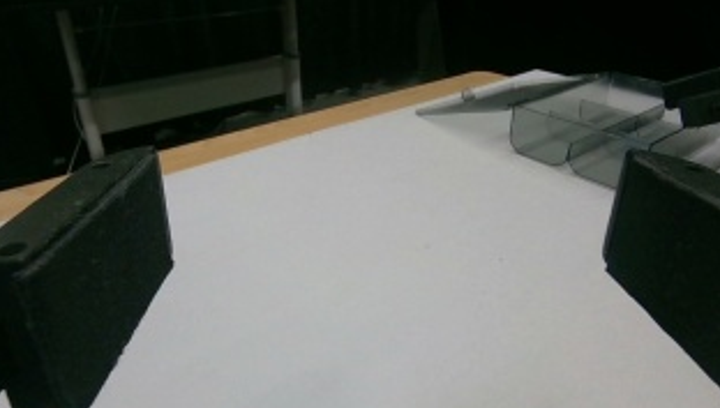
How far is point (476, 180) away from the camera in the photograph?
423mm

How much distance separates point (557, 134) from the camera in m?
0.43

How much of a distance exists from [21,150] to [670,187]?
6.663 feet

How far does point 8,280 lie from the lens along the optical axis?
60mm

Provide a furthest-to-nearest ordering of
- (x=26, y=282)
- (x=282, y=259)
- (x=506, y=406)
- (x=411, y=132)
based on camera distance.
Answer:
(x=411, y=132), (x=282, y=259), (x=506, y=406), (x=26, y=282)

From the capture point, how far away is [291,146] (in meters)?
0.49

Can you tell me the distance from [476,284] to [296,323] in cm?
11.0

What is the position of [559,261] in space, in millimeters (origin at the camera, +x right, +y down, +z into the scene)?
(128, 37, 323)

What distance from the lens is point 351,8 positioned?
230.4 cm

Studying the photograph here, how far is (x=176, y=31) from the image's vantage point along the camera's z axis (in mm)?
1936

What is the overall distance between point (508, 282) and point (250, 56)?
2.00 metres

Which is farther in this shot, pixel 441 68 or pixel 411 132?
pixel 441 68

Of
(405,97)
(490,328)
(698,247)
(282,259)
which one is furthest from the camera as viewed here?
(405,97)

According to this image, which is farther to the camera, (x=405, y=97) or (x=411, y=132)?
(x=405, y=97)

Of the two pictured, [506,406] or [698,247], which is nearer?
[698,247]

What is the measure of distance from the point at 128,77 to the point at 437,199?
72.39 inches

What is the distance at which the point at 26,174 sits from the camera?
173.1cm

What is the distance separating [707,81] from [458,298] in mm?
304

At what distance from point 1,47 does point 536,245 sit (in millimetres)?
1825

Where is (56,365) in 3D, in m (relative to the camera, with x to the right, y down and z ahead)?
(-0.040, 0.021, 0.066)

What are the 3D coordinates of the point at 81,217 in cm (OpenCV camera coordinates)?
(-4.0, 0.2, 7.1)

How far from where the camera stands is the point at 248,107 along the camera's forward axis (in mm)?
2108

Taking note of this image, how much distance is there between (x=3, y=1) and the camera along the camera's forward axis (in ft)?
3.05
